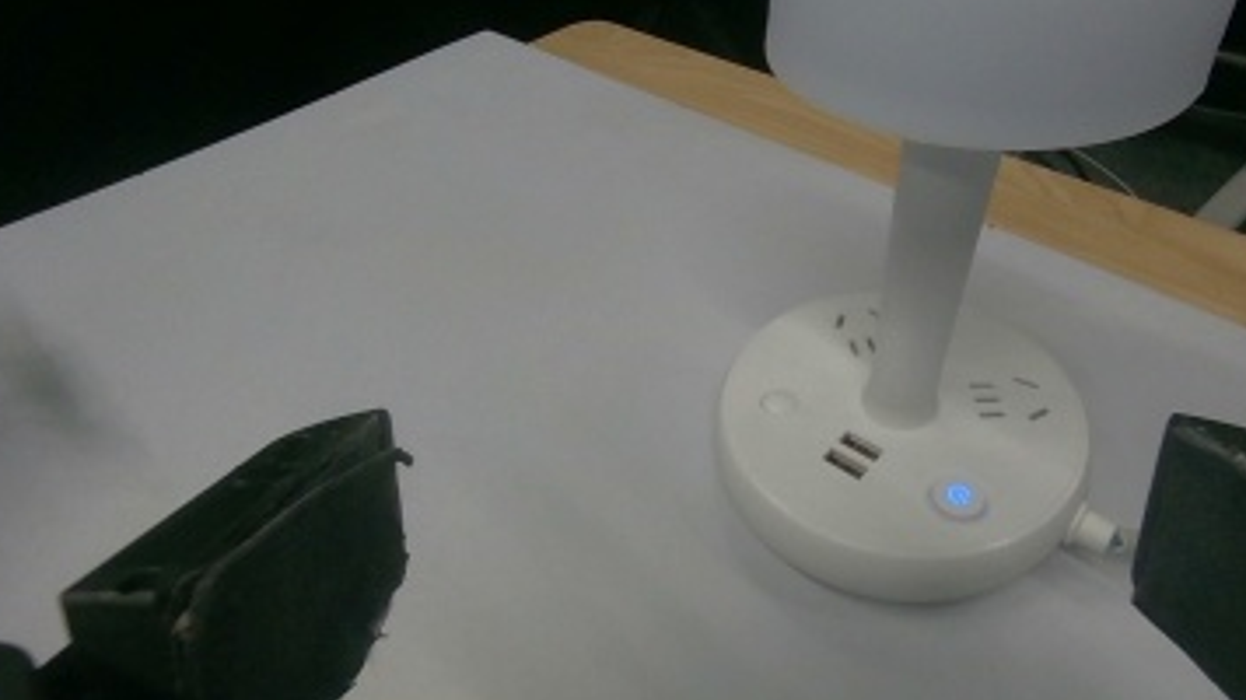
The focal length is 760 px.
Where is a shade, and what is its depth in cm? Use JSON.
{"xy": [1006, 64], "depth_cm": 13.2}
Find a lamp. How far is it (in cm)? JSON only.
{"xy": [904, 442], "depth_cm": 23.3}
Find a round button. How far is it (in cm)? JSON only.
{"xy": [960, 498], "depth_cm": 21.7}
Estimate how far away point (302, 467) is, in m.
0.072
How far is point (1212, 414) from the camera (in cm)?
27.1
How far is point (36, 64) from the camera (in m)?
0.490
